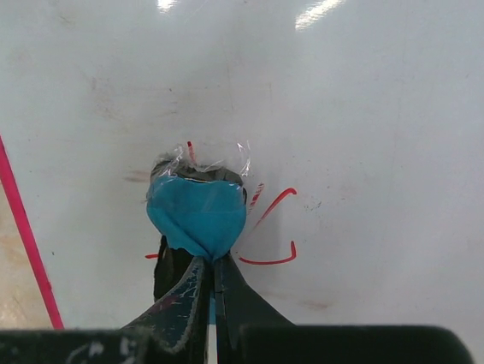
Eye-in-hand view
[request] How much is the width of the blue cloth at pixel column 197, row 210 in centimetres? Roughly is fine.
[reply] 3 centimetres
